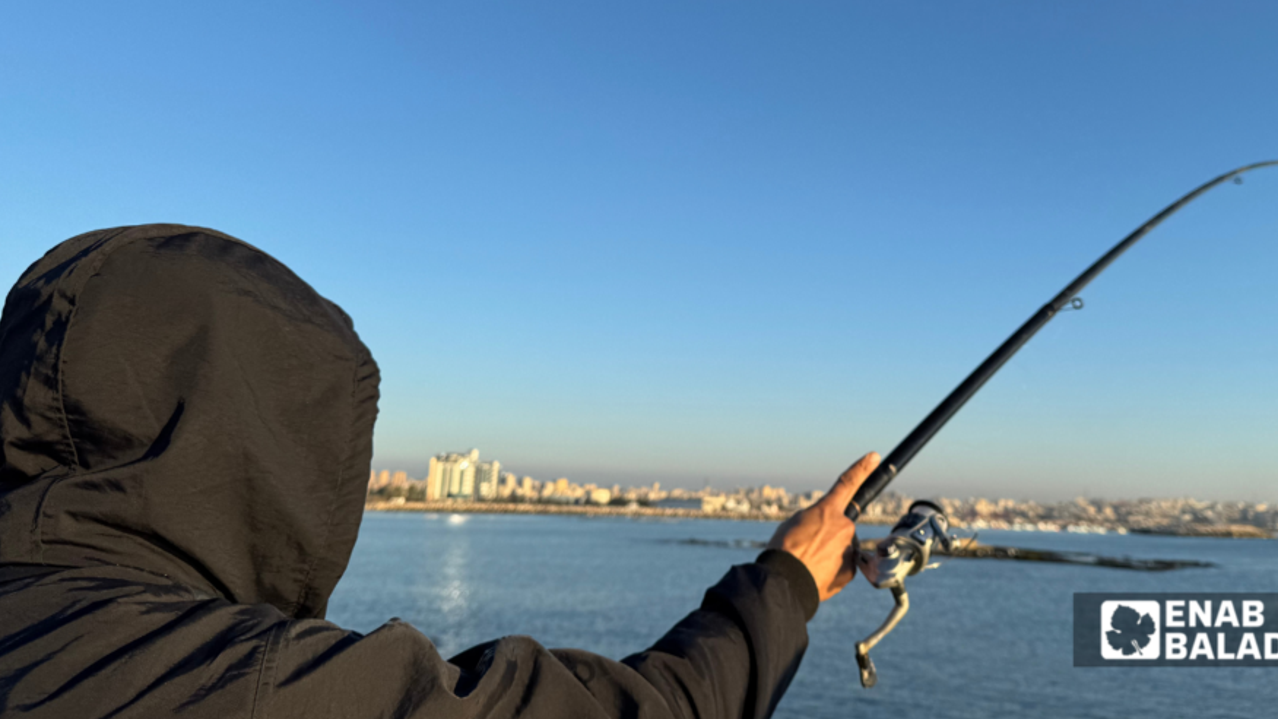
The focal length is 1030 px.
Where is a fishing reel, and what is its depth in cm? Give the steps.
Position in the image: (900, 569)
Edge pixels: (859, 683), (929, 501)
Span in pixels = √((929 - 859)² + (683 - 501)²) = 195 px
Real span ≈ 15.0 cm
Distance from the camera = focal length · real span / span in pixels = 1030 · 15.0 / 195 = 79.2 cm
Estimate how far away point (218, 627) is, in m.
0.418
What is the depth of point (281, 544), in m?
0.483
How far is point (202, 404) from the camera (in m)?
0.452
